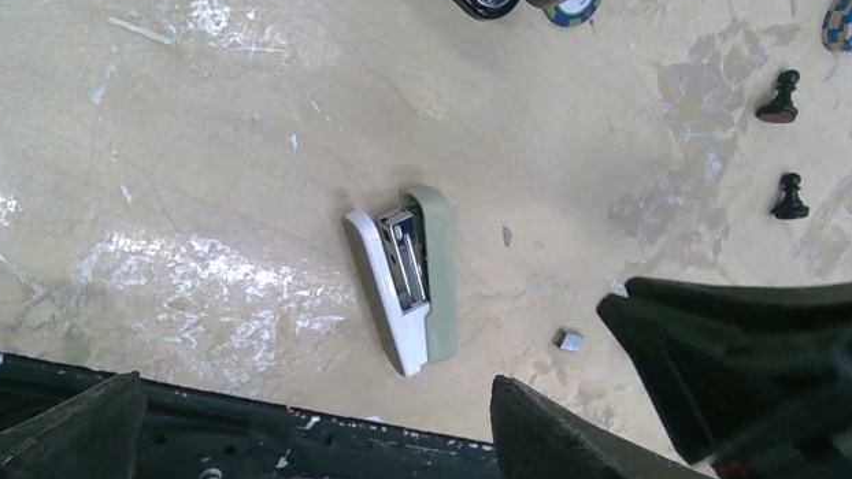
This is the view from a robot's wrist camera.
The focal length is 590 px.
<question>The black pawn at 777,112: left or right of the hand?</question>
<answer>For the black pawn at 777,112, it's right.</answer>
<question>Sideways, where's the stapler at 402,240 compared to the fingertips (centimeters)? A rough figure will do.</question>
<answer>Close to 4 cm to the right.</answer>
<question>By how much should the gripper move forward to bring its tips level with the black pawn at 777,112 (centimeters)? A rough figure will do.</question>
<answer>The black pawn at 777,112 is 26 cm ahead.</answer>
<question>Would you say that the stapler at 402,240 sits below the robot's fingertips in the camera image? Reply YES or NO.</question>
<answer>NO.</answer>
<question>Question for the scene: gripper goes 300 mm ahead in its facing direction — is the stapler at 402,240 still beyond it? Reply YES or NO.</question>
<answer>NO.</answer>
